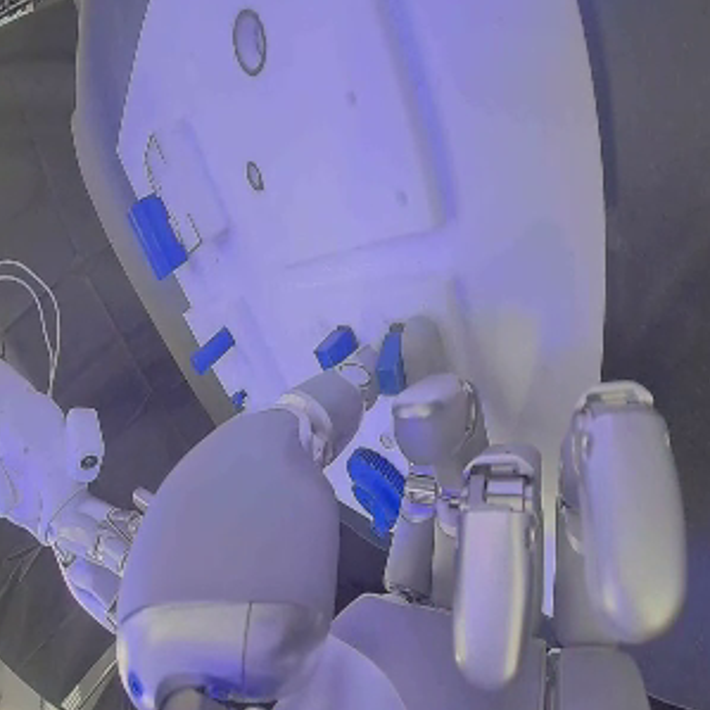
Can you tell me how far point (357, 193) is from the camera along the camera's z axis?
11.5 centimetres

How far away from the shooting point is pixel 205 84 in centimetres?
14.6

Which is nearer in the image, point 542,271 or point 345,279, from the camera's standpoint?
point 542,271

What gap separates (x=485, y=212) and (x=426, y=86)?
0.119 feet

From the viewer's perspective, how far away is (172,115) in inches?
7.25

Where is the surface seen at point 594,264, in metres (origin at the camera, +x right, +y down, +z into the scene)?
(0.068, -0.023, 0.077)

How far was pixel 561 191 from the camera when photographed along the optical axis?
0.075m

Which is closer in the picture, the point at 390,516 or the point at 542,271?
the point at 542,271

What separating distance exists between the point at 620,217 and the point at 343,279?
11.2 cm

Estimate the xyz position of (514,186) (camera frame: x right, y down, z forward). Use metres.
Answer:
(0.045, -0.041, 0.084)

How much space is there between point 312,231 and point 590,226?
4.28 inches

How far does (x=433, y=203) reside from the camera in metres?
0.099

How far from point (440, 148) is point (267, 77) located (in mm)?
77

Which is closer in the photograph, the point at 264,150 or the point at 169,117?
the point at 264,150

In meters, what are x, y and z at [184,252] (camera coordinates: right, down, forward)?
(-0.162, -0.082, 0.283)

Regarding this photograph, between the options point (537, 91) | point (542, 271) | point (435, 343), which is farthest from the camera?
point (435, 343)

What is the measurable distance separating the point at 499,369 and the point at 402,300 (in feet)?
0.147

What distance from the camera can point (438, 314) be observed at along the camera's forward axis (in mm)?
122

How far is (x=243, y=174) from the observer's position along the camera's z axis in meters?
0.159

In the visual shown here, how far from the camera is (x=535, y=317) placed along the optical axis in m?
0.097

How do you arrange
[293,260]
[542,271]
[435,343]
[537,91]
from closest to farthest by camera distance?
[537,91], [542,271], [435,343], [293,260]

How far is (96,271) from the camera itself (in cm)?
106.7

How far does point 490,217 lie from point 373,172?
4.1 centimetres
